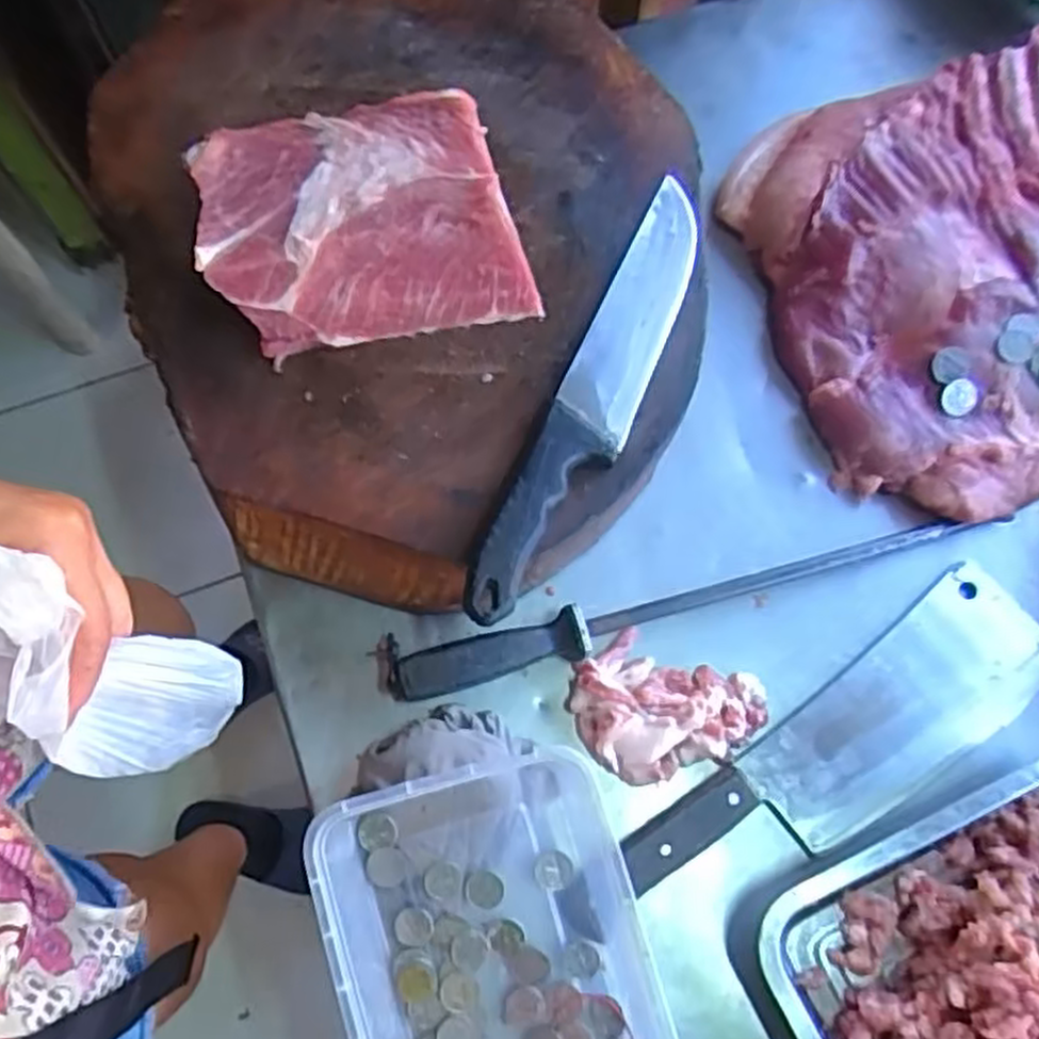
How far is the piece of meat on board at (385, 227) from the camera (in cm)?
49.7
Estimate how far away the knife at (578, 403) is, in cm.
49.8
